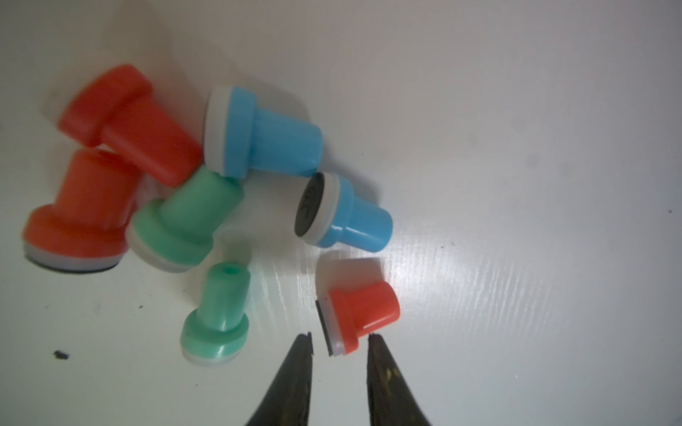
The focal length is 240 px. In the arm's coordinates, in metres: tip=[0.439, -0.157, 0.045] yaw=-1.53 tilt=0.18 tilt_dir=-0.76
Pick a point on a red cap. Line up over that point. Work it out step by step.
Red cap: at (112, 114)
Where the gripper would land: (338, 338)
Error right in the image ≈ -0.064 m
Error up in the image ≈ 0.082 m
Image right, in the arm's axes = (cos(yaw), sin(yaw)) = (cos(-1.53), sin(-1.53)) = (0.041, -0.999)
Image up, in the arm's axes = (-sin(yaw), cos(yaw)) = (0.999, 0.041)
Move = error right · image right + error up · image up = -0.064 · (0.041, -0.999) + 0.082 · (0.999, 0.041) = (0.079, 0.067) m
Target = tip + move = (0.439, -0.157) + (0.079, 0.067) = (0.518, -0.090) m
Length of the move = √(0.079² + 0.067²) = 0.104 m
Lined up before the move (within 0.02 m)? 0.104 ≥ 0.02, so no
